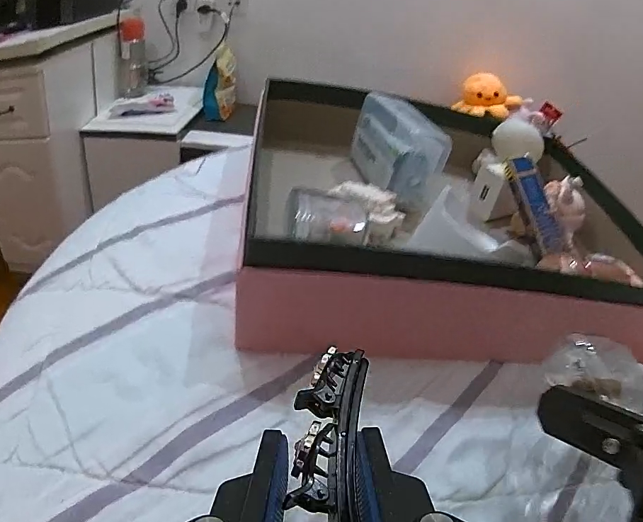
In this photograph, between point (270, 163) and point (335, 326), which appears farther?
point (270, 163)

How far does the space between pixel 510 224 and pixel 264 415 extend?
23.1 centimetres

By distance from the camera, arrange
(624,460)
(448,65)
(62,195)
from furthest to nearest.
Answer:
1. (448,65)
2. (62,195)
3. (624,460)

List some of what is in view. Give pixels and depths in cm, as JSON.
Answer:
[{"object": "white desk", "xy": [0, 99], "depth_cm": 79.5}, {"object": "black hair clip", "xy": [336, 452], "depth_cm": 10.4}]

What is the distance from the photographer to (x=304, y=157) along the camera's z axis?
13.20 inches

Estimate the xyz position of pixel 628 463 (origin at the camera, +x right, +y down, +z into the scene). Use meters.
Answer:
(0.085, 0.051, 0.088)

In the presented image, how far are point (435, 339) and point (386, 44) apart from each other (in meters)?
1.25

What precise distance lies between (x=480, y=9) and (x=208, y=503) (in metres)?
1.41

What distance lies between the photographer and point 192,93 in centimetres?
124.0

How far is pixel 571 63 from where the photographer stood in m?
1.16

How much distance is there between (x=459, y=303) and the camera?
0.575ft

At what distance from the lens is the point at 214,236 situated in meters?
0.24

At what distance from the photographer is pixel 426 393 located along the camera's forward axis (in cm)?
17.8

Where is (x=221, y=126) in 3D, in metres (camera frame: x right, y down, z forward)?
(-0.273, -0.380, 1.156)

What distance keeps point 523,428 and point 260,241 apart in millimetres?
139

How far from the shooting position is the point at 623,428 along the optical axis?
105mm

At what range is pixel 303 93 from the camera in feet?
1.10

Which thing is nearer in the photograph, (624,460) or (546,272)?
(624,460)
